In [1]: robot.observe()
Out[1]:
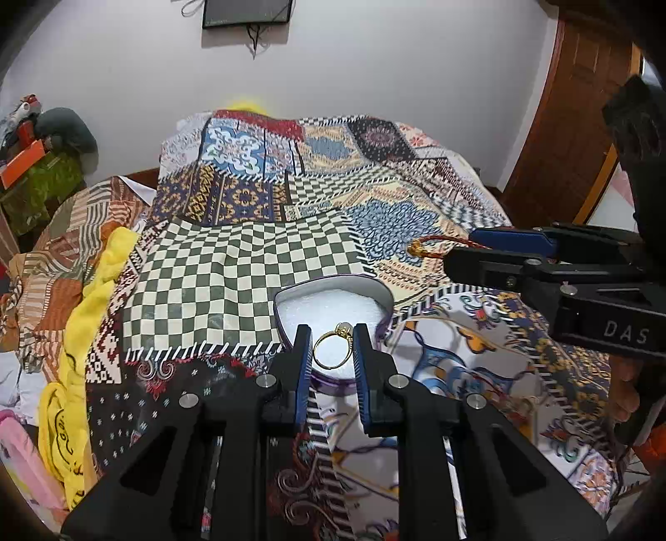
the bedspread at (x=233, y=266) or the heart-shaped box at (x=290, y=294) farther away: the bedspread
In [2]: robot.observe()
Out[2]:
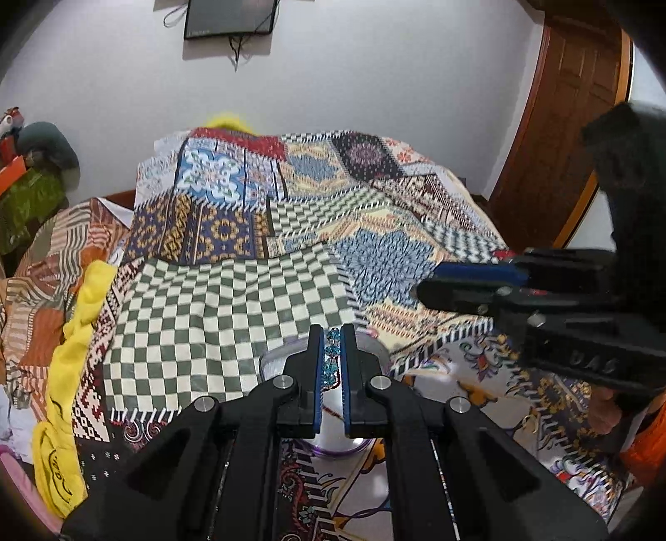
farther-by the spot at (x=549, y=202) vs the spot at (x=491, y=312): 1187mm
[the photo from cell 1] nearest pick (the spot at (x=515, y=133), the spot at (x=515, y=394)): the spot at (x=515, y=394)
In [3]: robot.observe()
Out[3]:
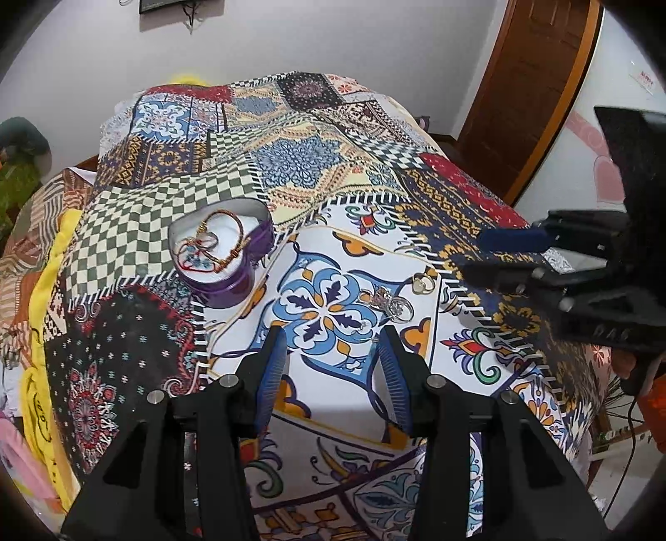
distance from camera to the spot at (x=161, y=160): 336mm
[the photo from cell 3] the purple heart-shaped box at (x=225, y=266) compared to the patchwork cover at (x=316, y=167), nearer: the purple heart-shaped box
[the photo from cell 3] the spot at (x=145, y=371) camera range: 142mm
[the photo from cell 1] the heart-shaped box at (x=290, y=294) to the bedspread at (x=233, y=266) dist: 82mm
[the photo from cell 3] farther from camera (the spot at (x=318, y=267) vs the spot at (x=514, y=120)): the spot at (x=514, y=120)
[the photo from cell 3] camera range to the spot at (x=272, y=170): 298mm
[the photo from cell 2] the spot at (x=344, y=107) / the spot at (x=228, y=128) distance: 606mm
